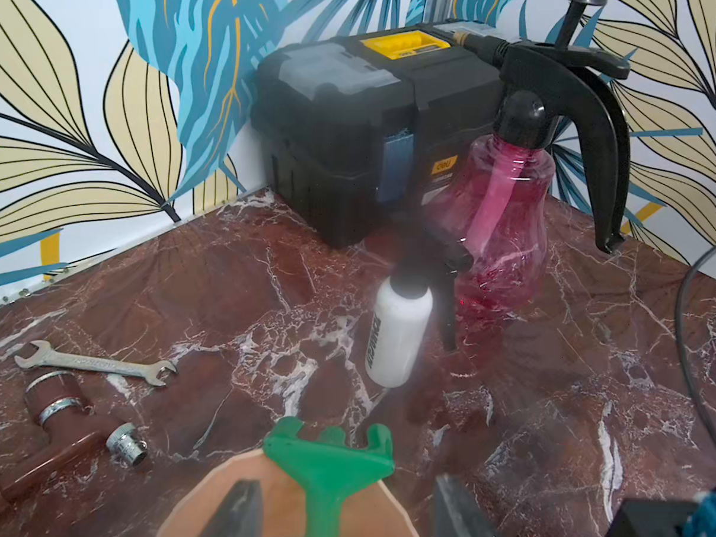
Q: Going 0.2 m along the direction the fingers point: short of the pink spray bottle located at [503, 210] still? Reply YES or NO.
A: YES
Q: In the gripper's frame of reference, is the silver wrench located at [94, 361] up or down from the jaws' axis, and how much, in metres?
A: The up/down offset of the silver wrench located at [94, 361] from the tool axis, in the end effector's frame, is 0.160 m down.
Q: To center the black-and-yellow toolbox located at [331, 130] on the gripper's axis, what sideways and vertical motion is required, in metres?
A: Shift it 0.014 m left and 0.020 m up.
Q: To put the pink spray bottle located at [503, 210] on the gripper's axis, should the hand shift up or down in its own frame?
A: In gripper coordinates, pointing straight at the pink spray bottle located at [503, 210] requires the gripper to move down.
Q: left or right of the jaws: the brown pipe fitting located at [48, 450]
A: left
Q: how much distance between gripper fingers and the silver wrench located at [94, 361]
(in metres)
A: The silver wrench located at [94, 361] is 0.376 m away.
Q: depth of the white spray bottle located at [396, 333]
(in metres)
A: The camera is 0.342 m from the white spray bottle located at [396, 333].
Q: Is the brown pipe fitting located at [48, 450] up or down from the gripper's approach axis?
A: In the end effector's frame, pointing straight at the brown pipe fitting located at [48, 450] requires the gripper to move down.
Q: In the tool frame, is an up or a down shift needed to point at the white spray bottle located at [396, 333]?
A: For pointing at the white spray bottle located at [396, 333], the required vertical shift in gripper coordinates is down.
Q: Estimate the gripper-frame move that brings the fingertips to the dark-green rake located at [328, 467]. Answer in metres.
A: Measured from the fingertips in gripper coordinates, the dark-green rake located at [328, 467] lies 0.009 m left, 0.100 m down and 0.085 m forward.
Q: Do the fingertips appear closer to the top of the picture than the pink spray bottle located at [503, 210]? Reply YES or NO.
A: NO.
